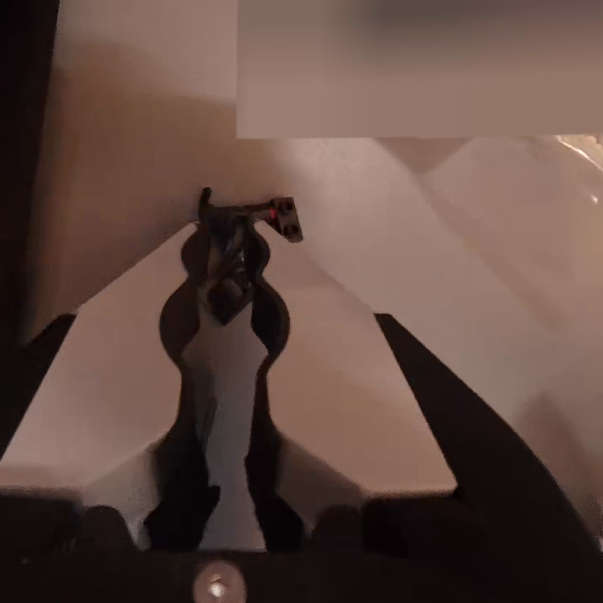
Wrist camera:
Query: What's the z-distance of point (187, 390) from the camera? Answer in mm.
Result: 77 mm or so.
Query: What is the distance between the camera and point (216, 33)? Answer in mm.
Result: Depth: 161 mm.
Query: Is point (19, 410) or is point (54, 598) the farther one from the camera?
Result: Point (19, 410) is further away.
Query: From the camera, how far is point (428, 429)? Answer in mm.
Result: Looks like 77 mm.
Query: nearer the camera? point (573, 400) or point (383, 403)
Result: I'd say point (383, 403).
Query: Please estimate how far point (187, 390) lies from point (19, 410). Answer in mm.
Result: Estimated: 27 mm.
